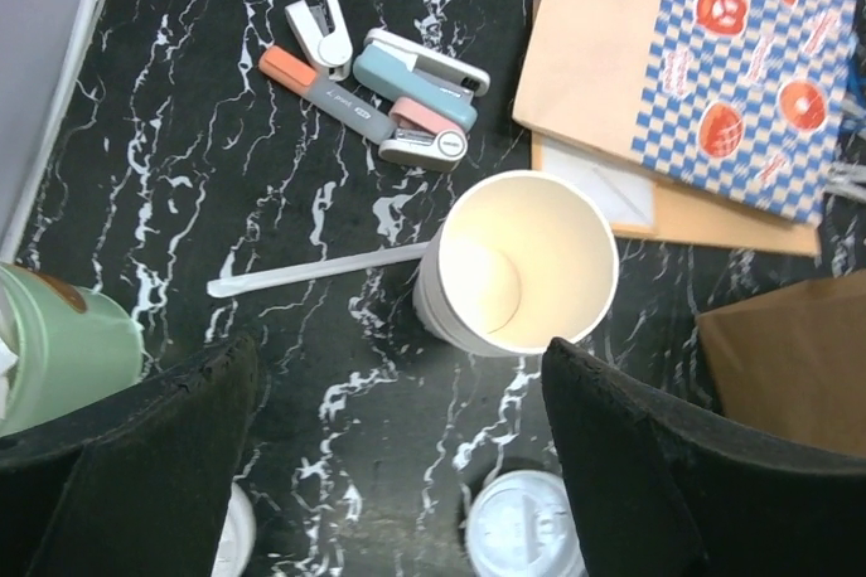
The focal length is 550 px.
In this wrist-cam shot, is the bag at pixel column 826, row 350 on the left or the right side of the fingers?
right
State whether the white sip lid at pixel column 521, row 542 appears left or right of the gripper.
right
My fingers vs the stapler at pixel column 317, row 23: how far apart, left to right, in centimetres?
left 6.8 cm
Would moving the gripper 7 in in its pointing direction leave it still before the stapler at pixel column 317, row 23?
yes
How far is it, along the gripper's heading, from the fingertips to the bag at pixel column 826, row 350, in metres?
0.103 m
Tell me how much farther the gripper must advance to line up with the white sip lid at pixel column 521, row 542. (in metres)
0.026 m
